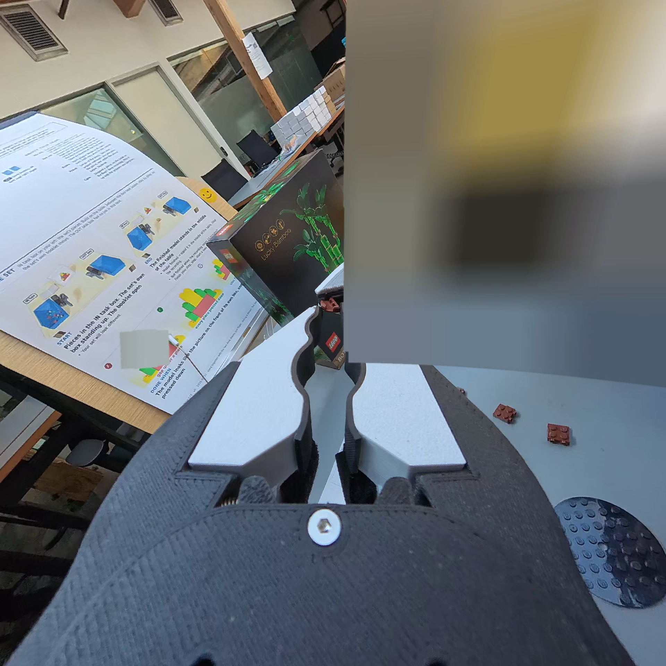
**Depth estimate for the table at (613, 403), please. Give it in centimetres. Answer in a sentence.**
From the viewpoint of this photo, the table at (613, 403) is 25.6 centimetres away.

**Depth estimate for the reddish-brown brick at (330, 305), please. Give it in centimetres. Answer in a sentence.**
From the viewpoint of this photo, the reddish-brown brick at (330, 305) is 15.5 centimetres away.

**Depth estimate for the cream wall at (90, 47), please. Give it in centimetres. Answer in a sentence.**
From the viewpoint of this photo, the cream wall at (90, 47) is 337.7 centimetres away.

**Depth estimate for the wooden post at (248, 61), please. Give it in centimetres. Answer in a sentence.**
From the viewpoint of this photo, the wooden post at (248, 61) is 369.2 centimetres away.

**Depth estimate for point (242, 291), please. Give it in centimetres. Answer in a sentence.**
From the viewpoint of this photo, point (242, 291) is 42.8 centimetres away.

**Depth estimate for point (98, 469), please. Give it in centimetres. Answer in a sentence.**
From the viewpoint of this photo, point (98, 469) is 219.2 centimetres away.

